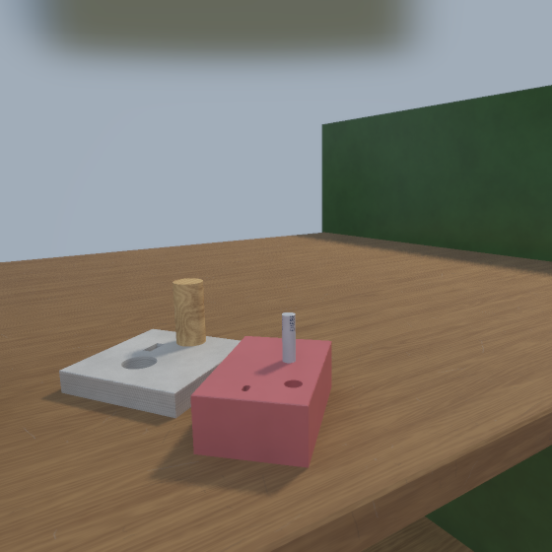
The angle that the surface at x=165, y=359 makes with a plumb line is 90 deg.
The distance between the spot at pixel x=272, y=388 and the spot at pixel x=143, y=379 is 11 cm.
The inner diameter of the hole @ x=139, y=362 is 3 cm.
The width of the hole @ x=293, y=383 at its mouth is 1 cm.
